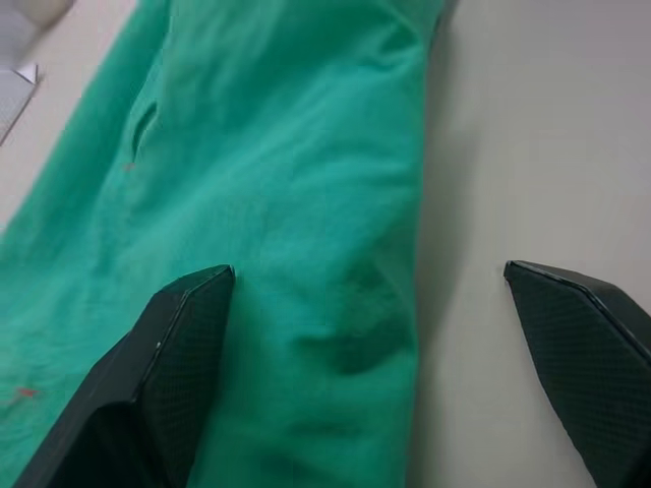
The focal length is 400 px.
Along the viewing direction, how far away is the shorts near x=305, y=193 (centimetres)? About 10.2 cm from the camera.
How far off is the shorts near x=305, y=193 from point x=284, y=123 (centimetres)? It comes to 3.2 cm.
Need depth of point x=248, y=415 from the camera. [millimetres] 82 mm, roughly.
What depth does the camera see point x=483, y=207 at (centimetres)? Point x=483, y=207 sits about 11.1 cm away.
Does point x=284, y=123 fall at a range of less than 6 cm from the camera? Nope.
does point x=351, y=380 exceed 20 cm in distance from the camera Nope.
